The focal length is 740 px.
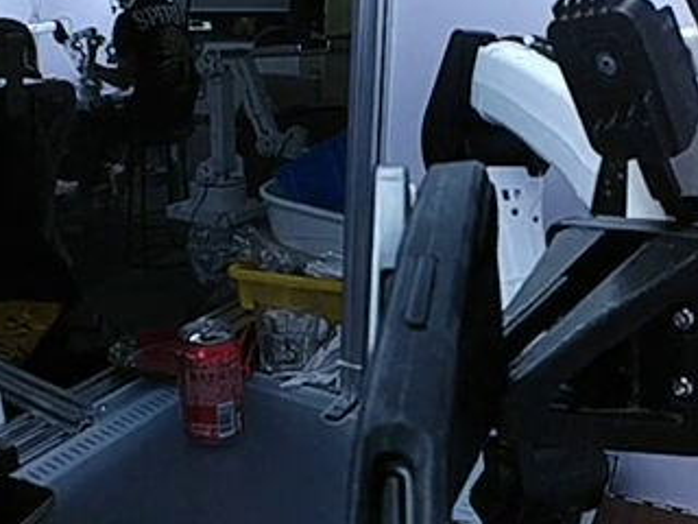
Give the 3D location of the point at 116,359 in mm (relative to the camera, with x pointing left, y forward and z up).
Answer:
(281, 864, -117)

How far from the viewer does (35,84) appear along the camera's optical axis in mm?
1739

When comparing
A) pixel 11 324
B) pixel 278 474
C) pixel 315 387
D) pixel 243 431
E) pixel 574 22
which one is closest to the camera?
pixel 574 22

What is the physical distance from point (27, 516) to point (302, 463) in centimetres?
26.7

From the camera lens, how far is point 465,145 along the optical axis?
539 mm

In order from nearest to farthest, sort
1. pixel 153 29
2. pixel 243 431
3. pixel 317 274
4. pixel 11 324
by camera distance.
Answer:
pixel 243 431 → pixel 317 274 → pixel 11 324 → pixel 153 29

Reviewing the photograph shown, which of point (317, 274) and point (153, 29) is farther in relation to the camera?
point (153, 29)

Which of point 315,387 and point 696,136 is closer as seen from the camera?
point 696,136

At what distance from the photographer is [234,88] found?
1.341 metres

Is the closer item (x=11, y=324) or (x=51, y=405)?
(x=51, y=405)

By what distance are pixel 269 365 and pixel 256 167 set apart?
583mm

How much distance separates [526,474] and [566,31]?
0.348 metres

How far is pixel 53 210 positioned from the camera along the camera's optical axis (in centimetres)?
193.9

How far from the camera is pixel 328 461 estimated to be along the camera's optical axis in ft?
2.324

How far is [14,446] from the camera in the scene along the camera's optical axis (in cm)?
65.8

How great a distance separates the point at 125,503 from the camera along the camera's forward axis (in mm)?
624

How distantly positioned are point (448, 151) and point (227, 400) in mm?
333

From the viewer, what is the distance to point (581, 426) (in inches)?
7.25

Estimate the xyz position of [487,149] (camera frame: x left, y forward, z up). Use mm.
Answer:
(-102, 537, 83)

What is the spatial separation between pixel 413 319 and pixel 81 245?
12.089ft

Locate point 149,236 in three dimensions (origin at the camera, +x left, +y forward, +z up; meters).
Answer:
(1.005, 3.643, 0.125)

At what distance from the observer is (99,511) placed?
1.997 ft

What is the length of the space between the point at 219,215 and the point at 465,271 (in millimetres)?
1221
